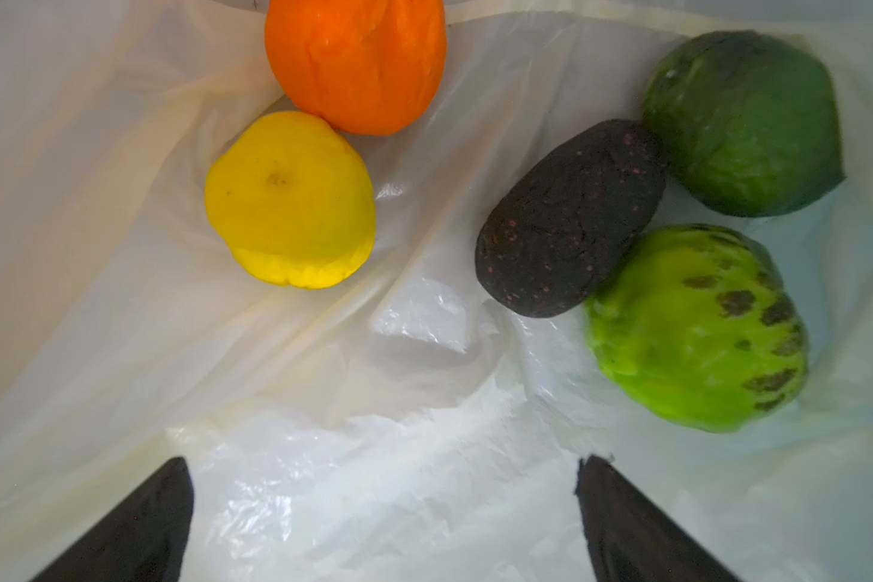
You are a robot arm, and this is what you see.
Suppose a calibration error shifted a marker from the dark green ball at column 744, row 122 to the lemon. In which direction is the shift, left or right? Answer: left
If a divider were set up midway between the lemon and the dark speckled avocado, which compartment would the dark speckled avocado end up in, from the camera's view: right or left? Answer: right
Suppose a robot must pull the dark speckled avocado, not push it, so it ends up further off-centre in the image. Which side of the dark speckled avocado should the gripper hold, right or left? Answer: right
After rotating the image 360 degrees, does the orange at column 354, row 26 appear to the left of the bumpy light-green ball at column 695, row 328? Answer: yes
Which border of the frame, left or right, lies furthest from the dark green ball at column 744, row 122? Answer: left
If the bumpy light-green ball at column 695, row 328 is struck on the side facing away from the orange at column 354, row 26, which way does it get knocked from the camera's view, right or left? Answer: left
